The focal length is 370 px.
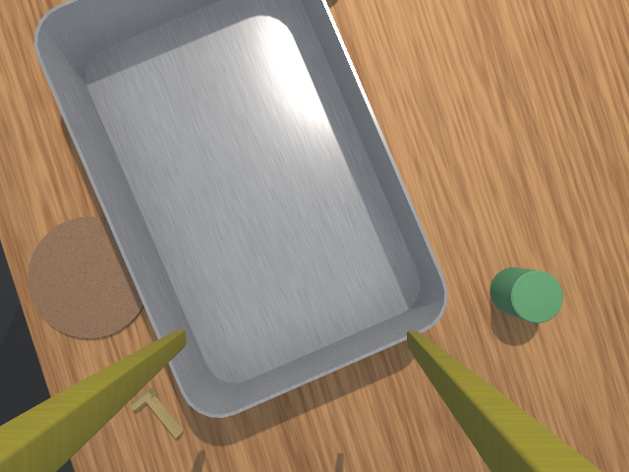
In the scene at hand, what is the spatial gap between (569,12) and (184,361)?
0.425 meters

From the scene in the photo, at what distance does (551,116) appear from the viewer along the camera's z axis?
1.048ft

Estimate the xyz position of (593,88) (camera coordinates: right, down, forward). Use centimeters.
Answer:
(23.9, -12.6, 32.0)

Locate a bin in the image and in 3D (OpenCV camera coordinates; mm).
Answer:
(243, 187), at (-59, -40, 311)

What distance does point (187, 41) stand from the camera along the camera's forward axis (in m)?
0.311

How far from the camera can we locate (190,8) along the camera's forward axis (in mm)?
306

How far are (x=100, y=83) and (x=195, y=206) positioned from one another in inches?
5.06

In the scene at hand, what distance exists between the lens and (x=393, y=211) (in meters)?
0.308

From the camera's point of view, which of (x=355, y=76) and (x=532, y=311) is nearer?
(x=355, y=76)

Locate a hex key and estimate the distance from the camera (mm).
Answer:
(157, 409), 304 mm

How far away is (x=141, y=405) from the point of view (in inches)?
12.01

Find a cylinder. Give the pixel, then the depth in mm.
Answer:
(527, 294), 284 mm

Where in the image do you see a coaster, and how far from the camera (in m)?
(83, 280), 0.307 m

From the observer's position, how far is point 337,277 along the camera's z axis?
0.312 m

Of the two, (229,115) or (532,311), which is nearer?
(532,311)

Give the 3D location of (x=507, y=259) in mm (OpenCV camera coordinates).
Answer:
(164, 20, 318)

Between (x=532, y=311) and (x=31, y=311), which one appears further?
(x=31, y=311)

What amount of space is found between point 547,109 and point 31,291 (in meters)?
0.457

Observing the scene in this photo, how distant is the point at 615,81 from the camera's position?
1.053 ft

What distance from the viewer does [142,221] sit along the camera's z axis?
30.5 cm

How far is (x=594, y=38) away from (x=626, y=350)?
0.268 metres
